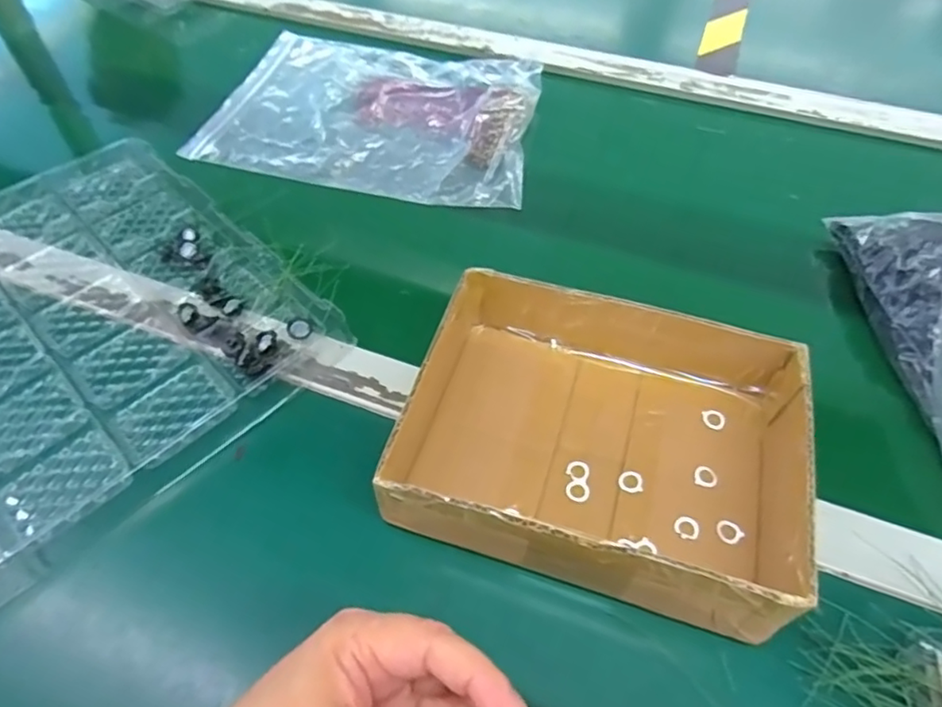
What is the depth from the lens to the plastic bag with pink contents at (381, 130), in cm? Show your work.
Edges: (184, 144), (523, 186)
True span parallel to the image plane ~ 32.5 cm
Apparent span = sqrt((523 - 184)**2 + (186 - 144)**2) = 342 px
Focal length ~ 600 px
Depth = focal length * true span / apparent span = 600 * 32.5 / 342 = 57.0 cm
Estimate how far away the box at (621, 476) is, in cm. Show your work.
Edges: (381, 453), (816, 596)
True span parallel to the image plane ~ 25.9 cm
Apparent span = sqrt((816 - 381)**2 + (596 - 453)**2) = 458 px
Depth = focal length * true span / apparent span = 600 * 25.9 / 458 = 33.9 cm
